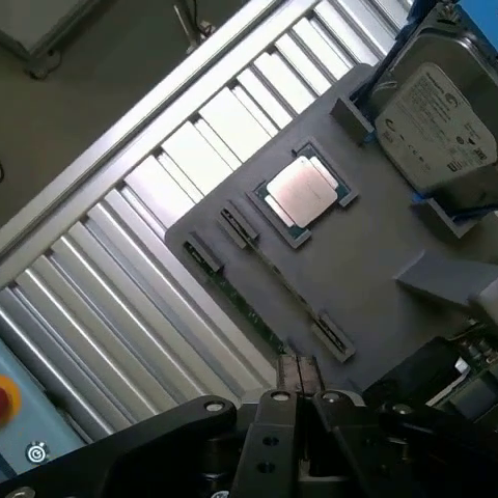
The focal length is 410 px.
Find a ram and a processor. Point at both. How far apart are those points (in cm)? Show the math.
Ram: pixel (251, 311), depth ~ 31.2 cm
Processor: pixel (298, 193), depth ~ 29.9 cm
Gap in the image plane ~ 9.5 cm
Depth gap = 31.2 - 29.9 = 1.3 cm
Straight-line distance = sqrt(gap in the image plane**2 + depth gap**2) = sqrt(9.5**2 + 1.3**2) = 9.6 cm
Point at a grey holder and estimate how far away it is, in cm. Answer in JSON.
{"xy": [365, 279], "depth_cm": 31.4}
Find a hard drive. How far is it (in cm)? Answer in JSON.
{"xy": [449, 114], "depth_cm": 20.6}
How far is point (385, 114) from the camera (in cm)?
26.1
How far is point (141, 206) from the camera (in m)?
0.326
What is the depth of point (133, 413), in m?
0.331
